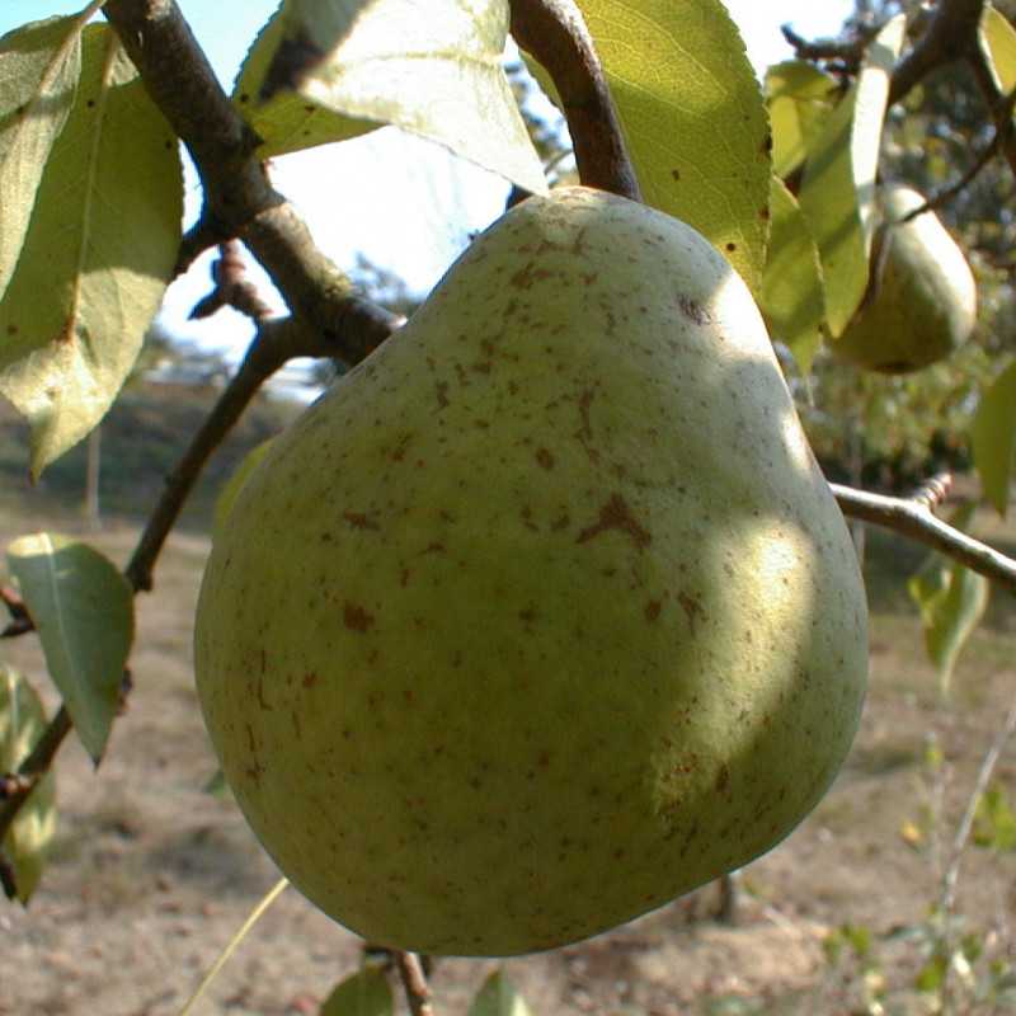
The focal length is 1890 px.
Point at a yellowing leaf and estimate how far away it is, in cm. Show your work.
Location: (850, 179)
Edges: (832, 334), (895, 17)
Apparent size = √((895 − 832)² + (334 − 17)²) = 323 px
Physical size ≈ 6.3 cm
Depth = focal length × physical size ÷ apparent size = 1890 × 6.3 ÷ 323 = 36.9 cm
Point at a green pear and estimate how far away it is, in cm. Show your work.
Location: (539, 600)
Edges: (393, 942), (691, 231)
Apparent size = √((691 − 393)² + (942 − 231)²) = 771 px
Physical size ≈ 9.6 cm
Depth = focal length × physical size ÷ apparent size = 1890 × 9.6 ÷ 771 = 23.5 cm
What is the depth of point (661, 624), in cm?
22.8
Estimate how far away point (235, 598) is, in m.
0.243
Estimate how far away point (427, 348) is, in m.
0.252
